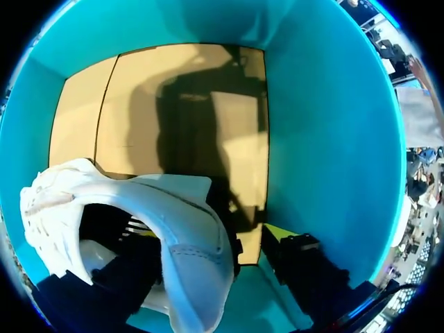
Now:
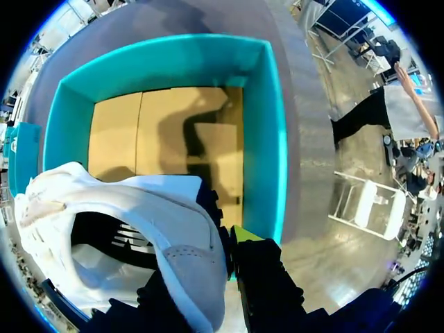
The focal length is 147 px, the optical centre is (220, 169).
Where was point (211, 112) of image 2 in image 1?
[214, 76]
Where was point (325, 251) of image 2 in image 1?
hidden
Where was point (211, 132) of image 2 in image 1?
[214, 105]
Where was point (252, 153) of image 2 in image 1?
[290, 140]
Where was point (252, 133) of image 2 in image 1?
[291, 104]
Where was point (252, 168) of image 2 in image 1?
[289, 167]
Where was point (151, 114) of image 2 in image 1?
[124, 81]
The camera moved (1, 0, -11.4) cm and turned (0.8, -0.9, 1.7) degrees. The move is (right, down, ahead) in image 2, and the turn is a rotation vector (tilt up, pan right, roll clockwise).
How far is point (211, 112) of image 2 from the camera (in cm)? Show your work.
Same point in image 1: (214, 76)
Lens distortion: too large to triangulate
Estimated depth ~ 26.2 cm
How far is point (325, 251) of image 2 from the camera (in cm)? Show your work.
Same point in image 1: hidden, so can't triangulate
Estimated depth ~ 104.0 cm
